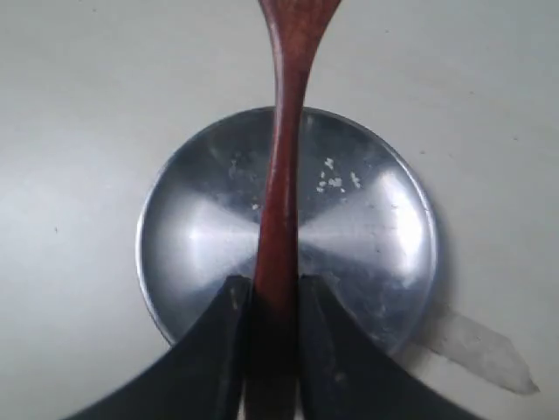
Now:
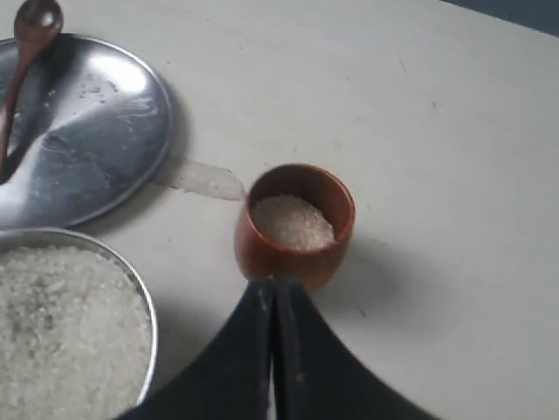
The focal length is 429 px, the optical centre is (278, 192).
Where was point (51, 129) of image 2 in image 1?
hidden
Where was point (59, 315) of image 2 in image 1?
out of view
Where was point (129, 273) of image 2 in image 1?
out of view
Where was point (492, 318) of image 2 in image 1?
out of view
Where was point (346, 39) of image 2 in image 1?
out of view
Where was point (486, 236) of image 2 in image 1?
out of view
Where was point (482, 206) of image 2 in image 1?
out of view
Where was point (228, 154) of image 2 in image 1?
[508, 312]
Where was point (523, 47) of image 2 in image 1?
out of view
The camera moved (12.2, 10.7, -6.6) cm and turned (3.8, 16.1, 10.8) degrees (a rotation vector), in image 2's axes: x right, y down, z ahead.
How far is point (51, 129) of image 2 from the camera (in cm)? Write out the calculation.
Match in image 1: hidden, so can't triangulate
Depth ≈ 36.2 cm
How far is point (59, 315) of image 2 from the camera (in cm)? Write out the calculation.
Match in image 1: out of view, so can't triangulate
Depth ≈ 23.7 cm
